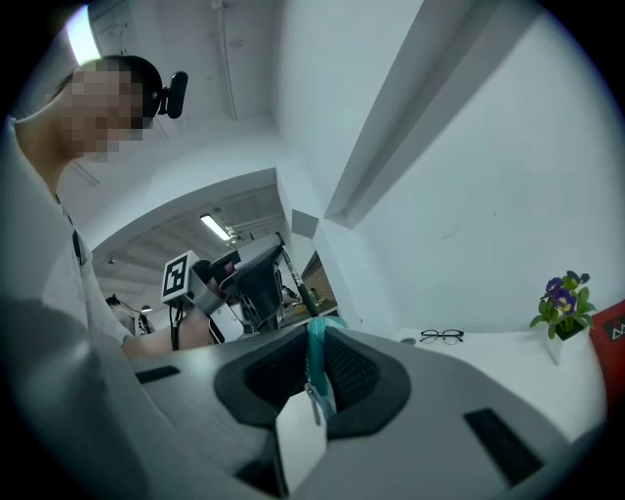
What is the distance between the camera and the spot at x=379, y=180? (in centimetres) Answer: 62.3 cm.
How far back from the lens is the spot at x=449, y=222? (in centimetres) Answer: 38.3 cm.
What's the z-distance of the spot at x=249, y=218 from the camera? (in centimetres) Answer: 361.7 cm.
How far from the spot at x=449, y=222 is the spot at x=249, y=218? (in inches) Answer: 155.8 in.
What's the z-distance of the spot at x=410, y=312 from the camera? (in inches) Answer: 26.6 in.
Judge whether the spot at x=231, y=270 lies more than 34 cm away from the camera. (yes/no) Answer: No.
